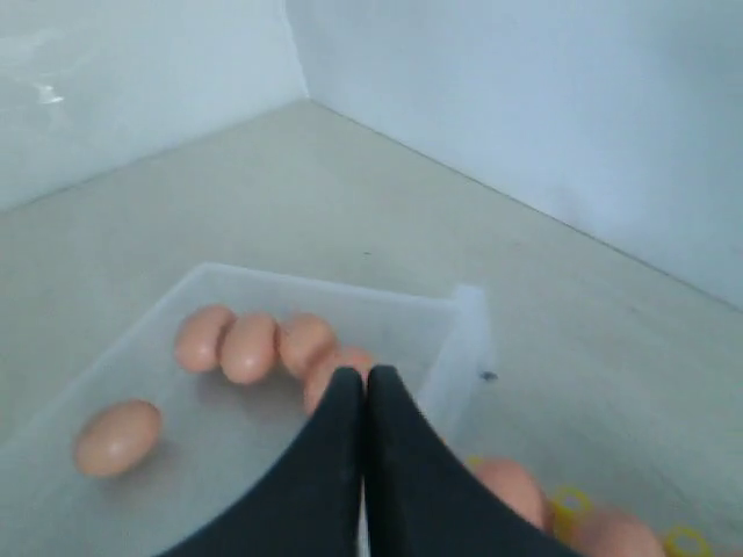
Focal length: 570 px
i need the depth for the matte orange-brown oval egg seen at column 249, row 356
I'd estimate 40.3 centimetres.

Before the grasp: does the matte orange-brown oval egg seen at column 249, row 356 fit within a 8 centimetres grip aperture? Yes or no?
Yes

